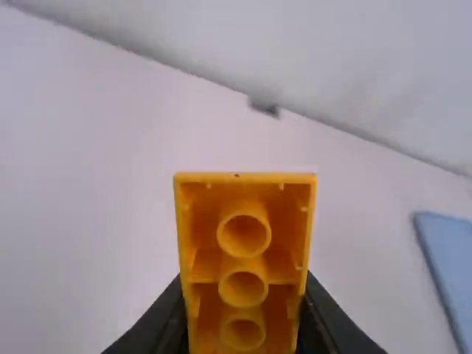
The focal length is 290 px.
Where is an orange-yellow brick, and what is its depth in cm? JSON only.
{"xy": [247, 269], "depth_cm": 7.3}
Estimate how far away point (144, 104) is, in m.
0.38
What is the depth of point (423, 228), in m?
0.59
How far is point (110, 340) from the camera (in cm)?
25.3
